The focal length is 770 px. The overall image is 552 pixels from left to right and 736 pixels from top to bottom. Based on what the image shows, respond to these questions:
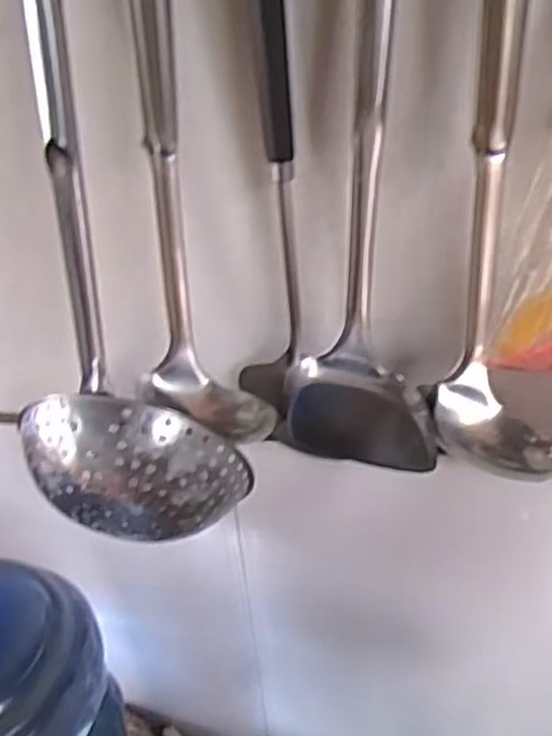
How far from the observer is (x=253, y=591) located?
0.674 m

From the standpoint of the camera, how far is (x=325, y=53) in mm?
434

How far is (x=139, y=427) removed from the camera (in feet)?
1.632

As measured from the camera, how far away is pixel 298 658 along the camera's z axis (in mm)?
721

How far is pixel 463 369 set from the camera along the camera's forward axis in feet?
1.505

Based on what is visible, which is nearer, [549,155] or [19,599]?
[549,155]

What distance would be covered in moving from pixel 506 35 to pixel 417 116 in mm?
70

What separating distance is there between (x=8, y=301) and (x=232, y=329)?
0.605 ft

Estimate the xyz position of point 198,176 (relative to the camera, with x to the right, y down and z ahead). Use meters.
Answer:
(-0.049, -0.121, 0.482)

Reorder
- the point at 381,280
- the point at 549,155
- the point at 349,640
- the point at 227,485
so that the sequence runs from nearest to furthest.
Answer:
1. the point at 549,155
2. the point at 381,280
3. the point at 227,485
4. the point at 349,640

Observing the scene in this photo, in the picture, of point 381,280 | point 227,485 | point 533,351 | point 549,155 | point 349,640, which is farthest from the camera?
point 349,640

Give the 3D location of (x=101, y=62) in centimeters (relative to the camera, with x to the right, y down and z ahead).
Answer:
(-10.6, -18.6, 46.0)

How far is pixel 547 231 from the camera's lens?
1.327ft

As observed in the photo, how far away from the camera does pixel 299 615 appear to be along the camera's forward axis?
2.256 ft

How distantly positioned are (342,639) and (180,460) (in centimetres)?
29.0

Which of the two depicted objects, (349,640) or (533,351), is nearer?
(533,351)

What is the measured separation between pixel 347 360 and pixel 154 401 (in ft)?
0.451

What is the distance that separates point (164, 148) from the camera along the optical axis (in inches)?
17.58

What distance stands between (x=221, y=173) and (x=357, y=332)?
13.3cm

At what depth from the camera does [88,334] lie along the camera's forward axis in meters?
0.488

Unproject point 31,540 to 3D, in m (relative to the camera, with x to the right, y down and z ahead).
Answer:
(-0.220, 0.156, 0.697)

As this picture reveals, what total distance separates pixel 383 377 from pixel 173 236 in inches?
6.14

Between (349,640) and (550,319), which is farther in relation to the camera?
(349,640)
